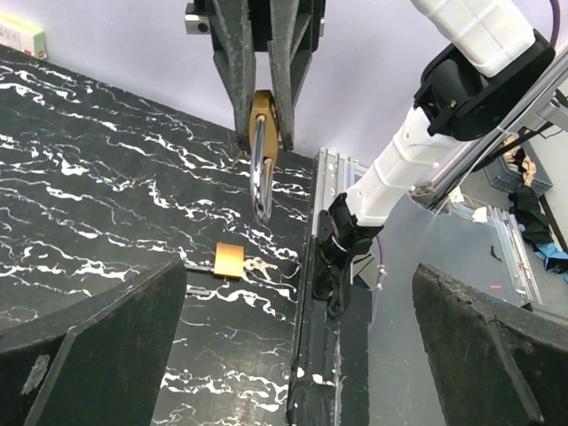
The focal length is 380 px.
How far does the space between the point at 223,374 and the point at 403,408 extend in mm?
287

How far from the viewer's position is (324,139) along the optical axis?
87.7 centimetres

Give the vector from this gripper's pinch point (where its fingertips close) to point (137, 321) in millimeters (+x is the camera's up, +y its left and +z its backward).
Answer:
(-10, 44, 44)

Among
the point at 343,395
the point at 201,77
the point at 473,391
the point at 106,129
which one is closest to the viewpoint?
the point at 473,391

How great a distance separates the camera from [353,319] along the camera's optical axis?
0.651 meters

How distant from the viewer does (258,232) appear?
694 millimetres

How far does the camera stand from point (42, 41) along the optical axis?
766 millimetres

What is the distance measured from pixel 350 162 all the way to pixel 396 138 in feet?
1.311

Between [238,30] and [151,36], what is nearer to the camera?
[238,30]

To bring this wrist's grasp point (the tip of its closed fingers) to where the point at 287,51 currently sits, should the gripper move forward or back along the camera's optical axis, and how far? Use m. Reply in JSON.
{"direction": "forward", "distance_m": 0.023}

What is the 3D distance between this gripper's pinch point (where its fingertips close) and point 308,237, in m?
0.582

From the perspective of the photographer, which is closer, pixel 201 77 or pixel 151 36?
pixel 151 36

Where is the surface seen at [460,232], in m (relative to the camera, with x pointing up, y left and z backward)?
(-0.046, -0.425, -0.903)

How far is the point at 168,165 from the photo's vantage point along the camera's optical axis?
2.343 feet

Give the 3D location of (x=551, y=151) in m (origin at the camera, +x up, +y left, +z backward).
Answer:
(0.451, -1.957, -2.697)

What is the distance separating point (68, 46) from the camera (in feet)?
2.546

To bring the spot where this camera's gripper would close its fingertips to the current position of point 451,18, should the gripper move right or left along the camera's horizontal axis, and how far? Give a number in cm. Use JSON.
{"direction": "right", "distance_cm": 14.4}

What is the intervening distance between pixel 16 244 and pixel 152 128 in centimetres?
32.3

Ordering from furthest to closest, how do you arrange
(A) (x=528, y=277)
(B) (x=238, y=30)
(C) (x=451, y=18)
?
(A) (x=528, y=277), (C) (x=451, y=18), (B) (x=238, y=30)

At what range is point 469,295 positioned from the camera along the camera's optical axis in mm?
100

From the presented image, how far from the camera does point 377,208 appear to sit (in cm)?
56.9

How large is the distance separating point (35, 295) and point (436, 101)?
1.831 ft

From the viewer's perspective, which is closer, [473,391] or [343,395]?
[473,391]

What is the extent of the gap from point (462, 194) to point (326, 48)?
541 mm

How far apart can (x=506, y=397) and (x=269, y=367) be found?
1.701 feet

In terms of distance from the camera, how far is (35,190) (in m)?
0.597

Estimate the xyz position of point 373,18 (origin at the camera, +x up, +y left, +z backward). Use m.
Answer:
(0.341, -0.157, -0.666)
